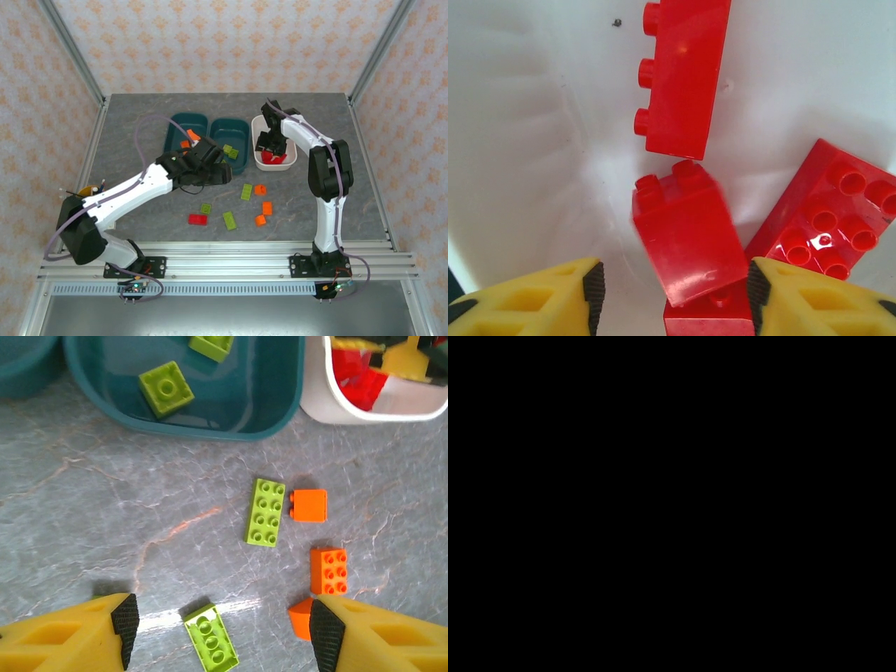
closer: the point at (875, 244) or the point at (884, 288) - The point at (875, 244)
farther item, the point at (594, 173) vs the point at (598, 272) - The point at (594, 173)
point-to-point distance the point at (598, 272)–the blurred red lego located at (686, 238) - 3.2 cm
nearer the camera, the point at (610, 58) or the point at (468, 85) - The point at (468, 85)
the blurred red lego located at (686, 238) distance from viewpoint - 10.0 cm
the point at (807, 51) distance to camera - 10.2 cm
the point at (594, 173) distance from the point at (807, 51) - 10.1 cm
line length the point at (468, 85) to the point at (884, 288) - 18.2 cm
